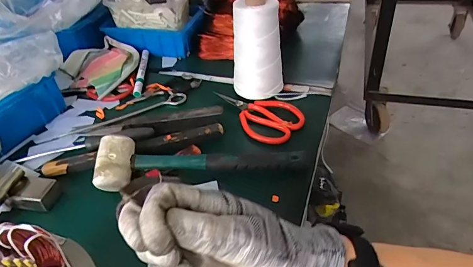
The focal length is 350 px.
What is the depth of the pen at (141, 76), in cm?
68.7
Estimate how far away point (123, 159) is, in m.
0.459
